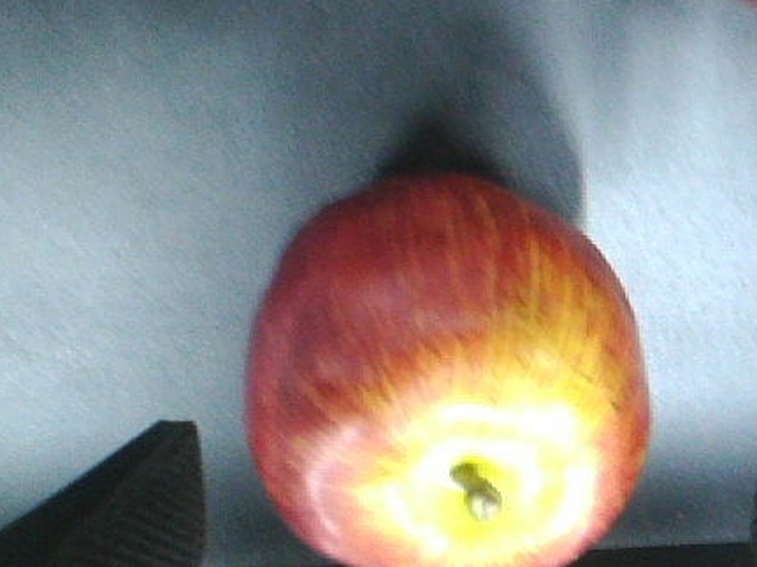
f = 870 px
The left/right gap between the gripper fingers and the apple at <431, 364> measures 0.008 meters to the left.
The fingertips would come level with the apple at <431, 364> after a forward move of 0.020 meters.
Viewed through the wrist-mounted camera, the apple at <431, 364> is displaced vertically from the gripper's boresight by 0.008 meters up.
